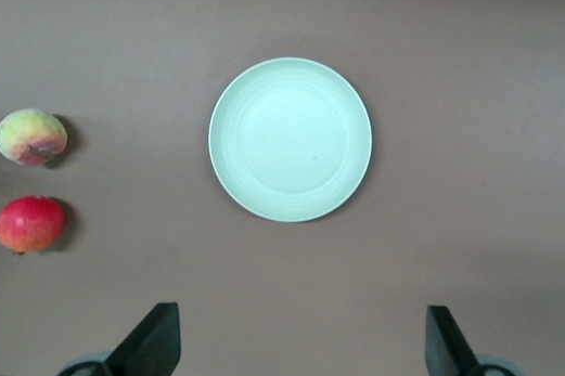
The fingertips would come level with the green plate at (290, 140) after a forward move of 0.445 m.
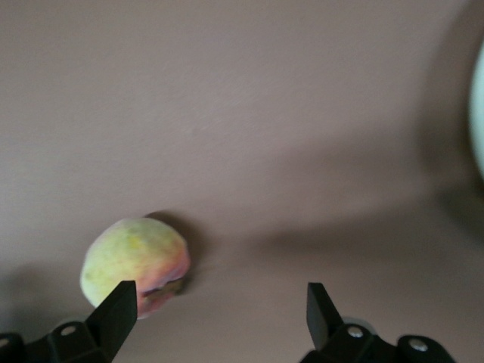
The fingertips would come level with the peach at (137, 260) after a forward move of 0.038 m.
